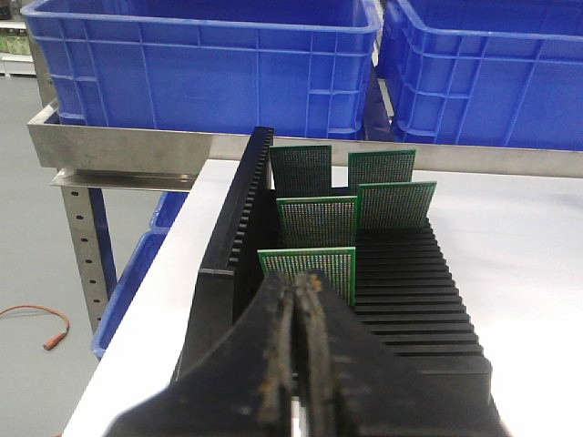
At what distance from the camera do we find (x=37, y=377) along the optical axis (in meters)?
1.084

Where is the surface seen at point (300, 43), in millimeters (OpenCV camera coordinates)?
(9, -180, 517)

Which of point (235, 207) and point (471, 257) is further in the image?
point (471, 257)

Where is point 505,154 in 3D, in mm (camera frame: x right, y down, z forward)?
(276, -59, 586)

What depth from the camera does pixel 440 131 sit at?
0.585 metres

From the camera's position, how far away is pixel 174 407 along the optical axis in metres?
0.058

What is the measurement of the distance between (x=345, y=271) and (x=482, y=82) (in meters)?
0.372

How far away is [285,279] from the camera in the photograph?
109 mm

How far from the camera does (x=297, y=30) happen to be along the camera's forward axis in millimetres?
507

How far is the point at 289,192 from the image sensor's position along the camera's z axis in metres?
0.454

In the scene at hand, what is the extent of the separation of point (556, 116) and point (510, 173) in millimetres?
86

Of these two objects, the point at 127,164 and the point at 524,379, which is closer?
the point at 524,379

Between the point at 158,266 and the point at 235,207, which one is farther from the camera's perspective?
the point at 158,266

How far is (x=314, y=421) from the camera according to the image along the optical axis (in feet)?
0.254

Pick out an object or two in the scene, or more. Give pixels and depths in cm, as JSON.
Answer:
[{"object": "black slotted plastic rack", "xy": [414, 282], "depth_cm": 34.6}]

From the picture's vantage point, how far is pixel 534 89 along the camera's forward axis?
0.547m

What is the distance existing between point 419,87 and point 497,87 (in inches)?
3.64

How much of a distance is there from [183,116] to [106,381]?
0.363 meters
